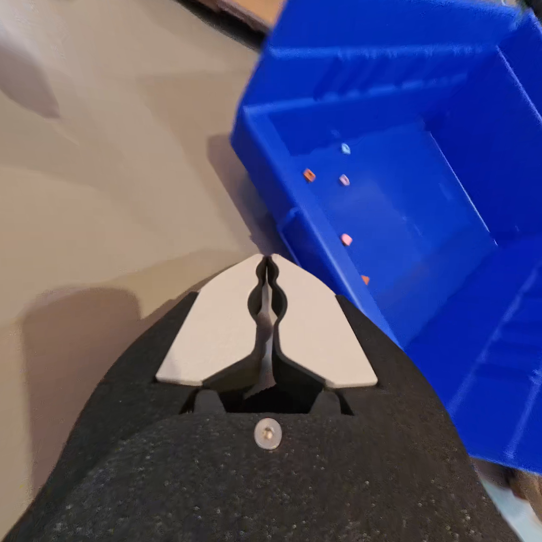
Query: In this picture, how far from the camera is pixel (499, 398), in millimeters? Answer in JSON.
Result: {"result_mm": 120}
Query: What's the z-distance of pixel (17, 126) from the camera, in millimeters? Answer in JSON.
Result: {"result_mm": 125}
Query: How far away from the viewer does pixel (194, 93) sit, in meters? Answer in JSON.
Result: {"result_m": 0.174}
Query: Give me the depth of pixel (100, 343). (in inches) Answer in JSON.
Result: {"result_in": 4.6}
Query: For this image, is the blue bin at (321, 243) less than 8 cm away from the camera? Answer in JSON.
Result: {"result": false}
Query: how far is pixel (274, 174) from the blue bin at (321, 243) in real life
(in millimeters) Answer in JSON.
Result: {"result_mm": 45}
